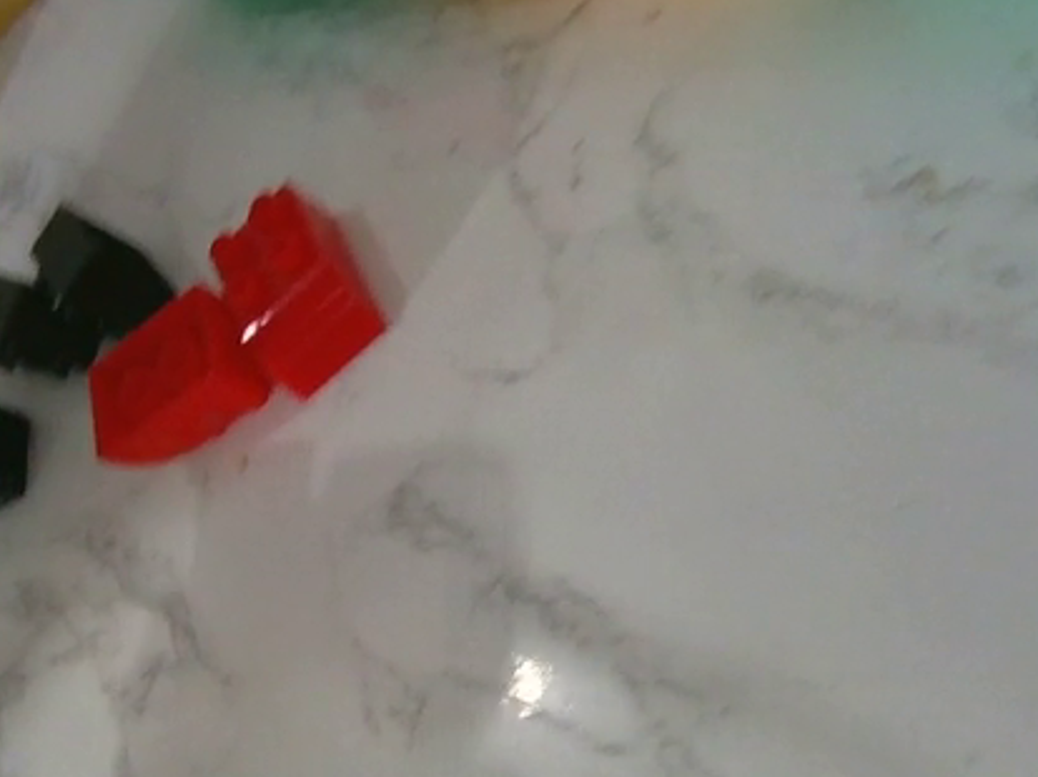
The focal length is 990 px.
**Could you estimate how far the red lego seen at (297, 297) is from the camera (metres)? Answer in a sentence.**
The estimated depth of the red lego seen at (297, 297) from the camera is 0.250 metres.

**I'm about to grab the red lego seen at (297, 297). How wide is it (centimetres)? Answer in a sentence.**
The width across the red lego seen at (297, 297) works out to 3.4 centimetres.

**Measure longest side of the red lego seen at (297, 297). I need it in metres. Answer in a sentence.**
At full length, the red lego seen at (297, 297) measures close to 0.051 metres.

